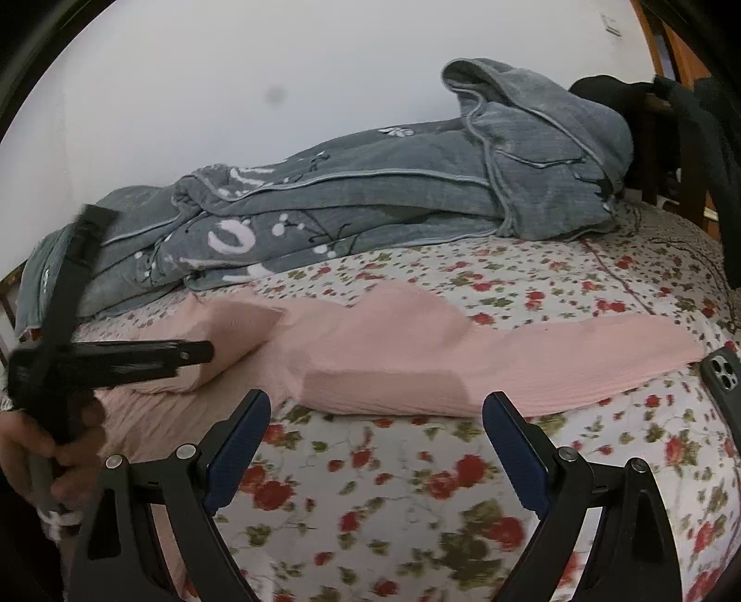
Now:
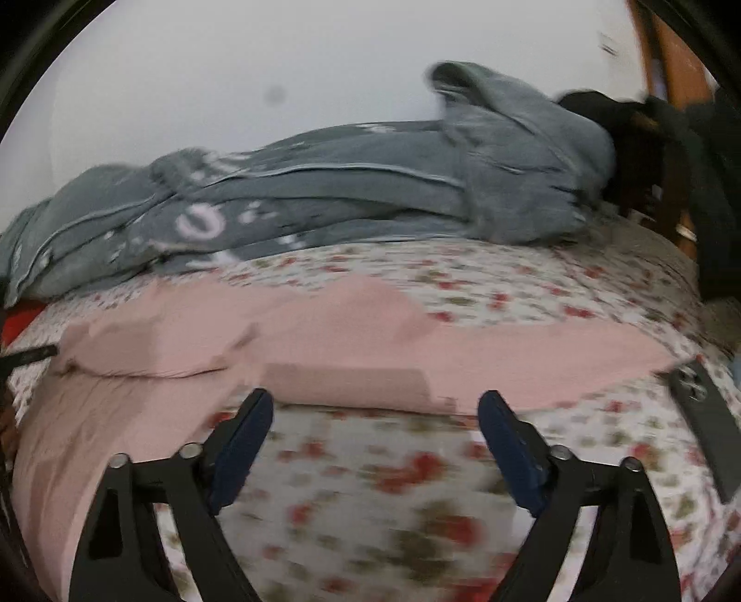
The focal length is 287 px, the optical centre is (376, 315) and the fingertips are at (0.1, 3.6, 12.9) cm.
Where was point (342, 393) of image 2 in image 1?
[382, 401]
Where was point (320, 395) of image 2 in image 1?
[361, 403]
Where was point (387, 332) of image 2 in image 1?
[425, 337]
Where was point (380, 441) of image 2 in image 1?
[425, 447]
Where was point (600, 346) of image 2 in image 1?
[635, 339]
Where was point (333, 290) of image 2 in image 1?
[369, 297]
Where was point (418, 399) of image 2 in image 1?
[457, 404]
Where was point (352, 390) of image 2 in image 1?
[391, 397]
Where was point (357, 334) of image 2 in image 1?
[398, 343]
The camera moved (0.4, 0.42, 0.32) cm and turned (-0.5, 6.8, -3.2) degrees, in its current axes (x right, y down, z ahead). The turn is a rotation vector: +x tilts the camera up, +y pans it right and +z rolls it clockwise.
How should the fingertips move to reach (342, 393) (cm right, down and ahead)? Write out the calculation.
Match in image 1: (382, 401)
Lens distortion: small
Without the rotation = (382, 401) rotated by (0.5, -6.8, 3.2) degrees = (343, 398)
Shift in y = 398 - 393 = 5 px, too small to triangulate
Depth ≈ 17.3 cm
Right of the camera = (x - centre x) * depth / focal length = (342 - 376) * 17.3 / 287 = -2.0 cm
Down from the camera = (y - centre y) * depth / focal length = (393 - 315) * 17.3 / 287 = 4.7 cm
From the fingertips = (right, down, depth) - fingertips = (-2.0, 4.7, 17.3) - (0.1, 3.6, 12.9) = (-2.1, 1.1, 4.4) cm
Is that point where the fingertips would close? no
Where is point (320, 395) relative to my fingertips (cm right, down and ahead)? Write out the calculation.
Match in image 1: (361, 403)
Lens distortion: small
Without the rotation = (361, 403) rotated by (0.5, -6.8, 3.2) degrees = (322, 400)
Shift in y = 400 - 395 = 5 px, too small to triangulate
Depth ≈ 17.2 cm
Right of the camera ≈ -3.5 cm
Down from the camera ≈ 5.0 cm
From the fingertips = (right, down, depth) - fingertips = (-3.5, 5.0, 17.2) - (0.1, 3.6, 12.9) = (-3.6, 1.4, 4.3) cm
Is that point where the fingertips would close? no
